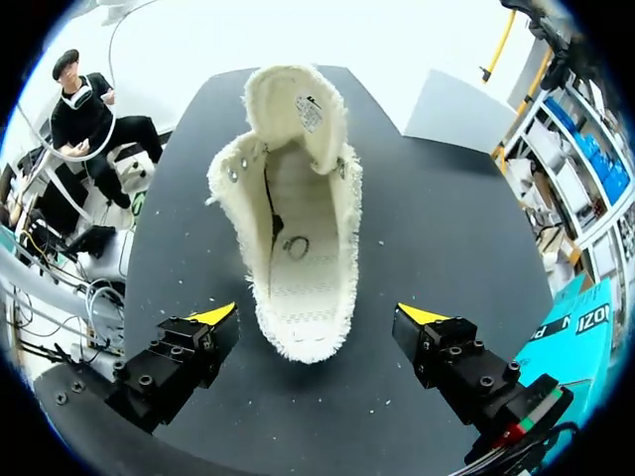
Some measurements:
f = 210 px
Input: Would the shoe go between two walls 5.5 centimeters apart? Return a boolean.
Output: false
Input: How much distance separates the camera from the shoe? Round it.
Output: 21 centimeters
